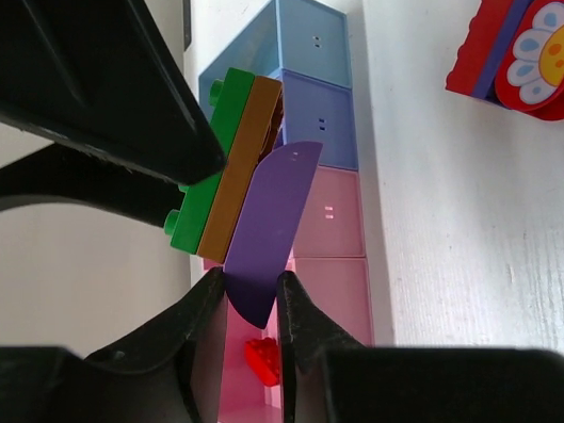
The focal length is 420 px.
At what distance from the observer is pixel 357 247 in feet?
1.142

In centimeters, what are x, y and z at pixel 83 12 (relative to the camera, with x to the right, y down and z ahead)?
(-4.7, -4.7, 9.9)

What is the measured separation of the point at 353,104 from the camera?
1.232 feet

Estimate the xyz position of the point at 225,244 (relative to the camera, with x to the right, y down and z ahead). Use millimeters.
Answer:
(-18, 11, 135)

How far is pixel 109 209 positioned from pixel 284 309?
0.384 ft

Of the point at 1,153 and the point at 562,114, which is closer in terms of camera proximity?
the point at 562,114

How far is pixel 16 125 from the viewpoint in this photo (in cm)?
9.6

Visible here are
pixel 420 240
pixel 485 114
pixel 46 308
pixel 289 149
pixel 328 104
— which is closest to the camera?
pixel 289 149

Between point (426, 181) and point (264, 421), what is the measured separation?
0.267 m

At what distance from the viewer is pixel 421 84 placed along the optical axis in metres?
0.317

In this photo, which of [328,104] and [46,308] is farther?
[46,308]

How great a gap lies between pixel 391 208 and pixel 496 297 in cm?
10.3

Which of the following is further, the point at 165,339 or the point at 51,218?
the point at 51,218

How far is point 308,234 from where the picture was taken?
1.049 ft

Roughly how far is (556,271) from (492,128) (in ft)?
0.311

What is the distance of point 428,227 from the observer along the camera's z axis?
0.996 ft

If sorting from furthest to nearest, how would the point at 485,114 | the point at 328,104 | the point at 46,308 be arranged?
the point at 46,308
the point at 328,104
the point at 485,114

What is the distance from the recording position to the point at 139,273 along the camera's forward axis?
2.030 feet

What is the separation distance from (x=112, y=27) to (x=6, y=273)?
0.543 meters

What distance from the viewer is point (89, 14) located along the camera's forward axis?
0.099 metres

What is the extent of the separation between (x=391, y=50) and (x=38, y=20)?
299 millimetres

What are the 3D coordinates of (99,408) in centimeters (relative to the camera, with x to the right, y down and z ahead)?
(-2.1, 2.3, 4.6)

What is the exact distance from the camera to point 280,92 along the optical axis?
14.1 centimetres
